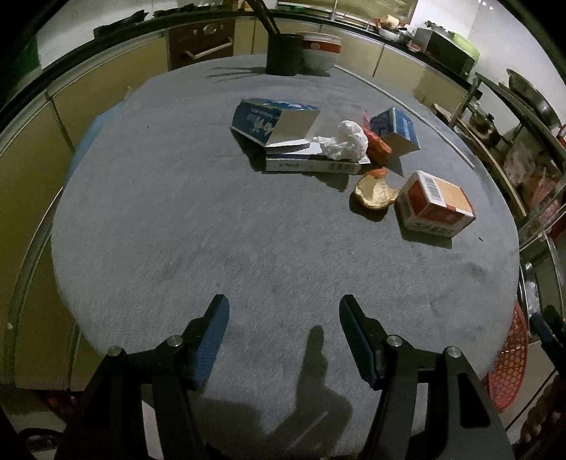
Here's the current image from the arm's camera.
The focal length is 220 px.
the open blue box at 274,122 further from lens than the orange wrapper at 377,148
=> no
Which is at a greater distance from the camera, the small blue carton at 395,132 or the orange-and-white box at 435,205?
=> small blue carton
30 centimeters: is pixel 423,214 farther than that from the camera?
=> no
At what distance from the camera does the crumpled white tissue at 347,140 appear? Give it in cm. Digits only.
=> 18.3
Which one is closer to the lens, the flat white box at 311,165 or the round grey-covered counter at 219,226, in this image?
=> round grey-covered counter
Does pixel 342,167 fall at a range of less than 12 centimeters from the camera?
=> no
